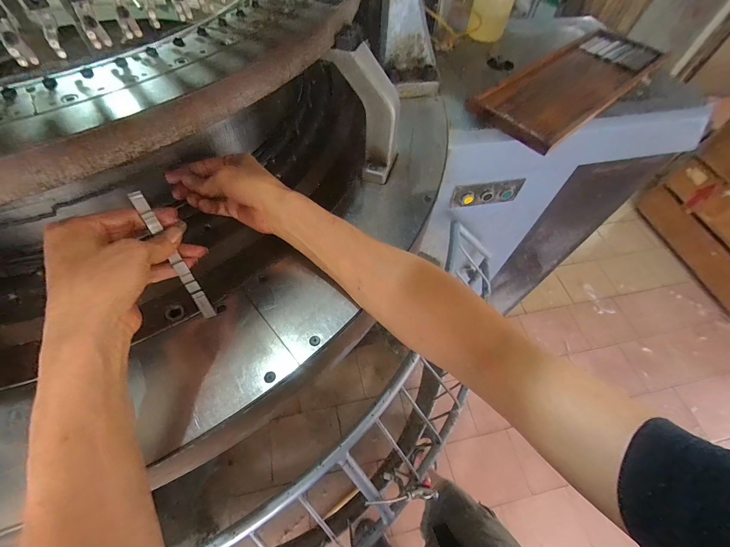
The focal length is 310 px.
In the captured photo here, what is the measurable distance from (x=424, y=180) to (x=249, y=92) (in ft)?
0.891

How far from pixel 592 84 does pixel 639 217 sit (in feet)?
6.519

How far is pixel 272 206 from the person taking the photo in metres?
0.329

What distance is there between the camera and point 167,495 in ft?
3.787

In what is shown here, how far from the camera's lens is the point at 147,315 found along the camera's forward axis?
1.182 feet

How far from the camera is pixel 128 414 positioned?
230 millimetres

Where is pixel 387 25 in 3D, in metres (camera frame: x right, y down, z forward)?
(0.038, -0.424, 0.526)

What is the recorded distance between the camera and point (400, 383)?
494 millimetres

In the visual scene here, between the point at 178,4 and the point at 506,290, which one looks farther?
the point at 506,290

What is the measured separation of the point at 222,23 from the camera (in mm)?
300

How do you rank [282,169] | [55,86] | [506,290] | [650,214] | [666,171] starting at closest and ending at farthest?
[55,86]
[282,169]
[506,290]
[666,171]
[650,214]

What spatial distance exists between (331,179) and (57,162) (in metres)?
0.301

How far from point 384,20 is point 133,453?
0.666 metres

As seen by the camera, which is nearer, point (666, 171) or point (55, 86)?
point (55, 86)

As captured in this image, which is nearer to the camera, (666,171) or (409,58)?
(409,58)

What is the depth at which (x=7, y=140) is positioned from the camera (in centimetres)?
19.1

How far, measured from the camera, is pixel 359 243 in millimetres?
320

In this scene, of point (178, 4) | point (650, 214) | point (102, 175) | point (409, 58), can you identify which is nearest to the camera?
point (178, 4)

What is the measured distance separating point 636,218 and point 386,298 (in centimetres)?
252.4

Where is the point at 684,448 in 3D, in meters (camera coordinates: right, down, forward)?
(0.198, 0.109, 0.191)

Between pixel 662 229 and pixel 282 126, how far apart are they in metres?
2.530

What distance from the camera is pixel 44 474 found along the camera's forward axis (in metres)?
0.183

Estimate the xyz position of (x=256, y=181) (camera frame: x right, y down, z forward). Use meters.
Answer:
(-0.114, -0.097, 0.323)
